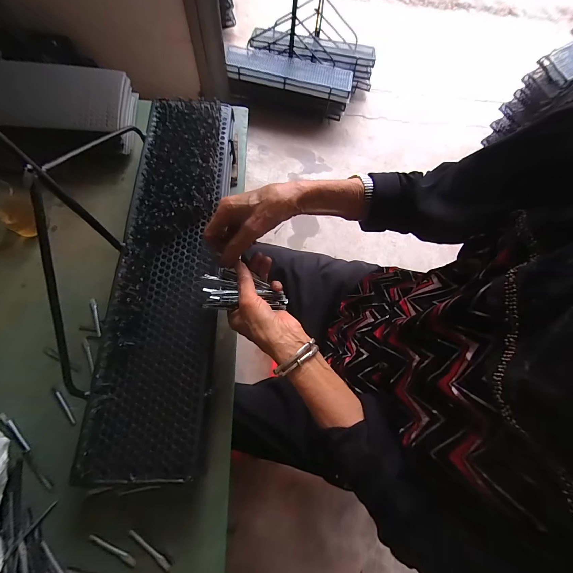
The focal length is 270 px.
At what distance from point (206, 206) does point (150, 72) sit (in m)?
1.33

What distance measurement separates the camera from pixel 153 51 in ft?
3.84

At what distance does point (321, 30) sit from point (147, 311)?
1.77 meters

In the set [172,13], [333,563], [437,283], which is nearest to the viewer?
[437,283]

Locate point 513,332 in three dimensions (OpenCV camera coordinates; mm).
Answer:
(158, 32, 185)

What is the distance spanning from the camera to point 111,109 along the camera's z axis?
1.783 feet

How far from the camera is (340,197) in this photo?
35.9 cm

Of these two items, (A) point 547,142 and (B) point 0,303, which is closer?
(A) point 547,142

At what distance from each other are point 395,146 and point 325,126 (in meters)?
0.38

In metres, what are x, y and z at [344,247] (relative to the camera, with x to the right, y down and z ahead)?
(0.264, -0.181, 1.209)

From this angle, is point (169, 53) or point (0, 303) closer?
point (0, 303)

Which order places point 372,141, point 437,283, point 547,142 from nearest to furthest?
1. point 547,142
2. point 437,283
3. point 372,141

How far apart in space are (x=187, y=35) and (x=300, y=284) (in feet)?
4.18

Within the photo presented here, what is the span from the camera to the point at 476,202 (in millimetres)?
255

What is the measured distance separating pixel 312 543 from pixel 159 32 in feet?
6.44

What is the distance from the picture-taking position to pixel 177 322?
385mm

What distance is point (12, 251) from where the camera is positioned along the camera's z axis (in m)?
0.47

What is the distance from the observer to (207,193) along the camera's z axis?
0.44 m

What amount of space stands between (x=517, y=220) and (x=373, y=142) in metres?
1.42

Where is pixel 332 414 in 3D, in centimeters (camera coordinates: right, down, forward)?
(5.0, 13.8, 29.5)

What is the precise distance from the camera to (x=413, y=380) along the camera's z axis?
286mm

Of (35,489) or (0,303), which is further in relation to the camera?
(0,303)

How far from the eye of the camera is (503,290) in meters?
0.20
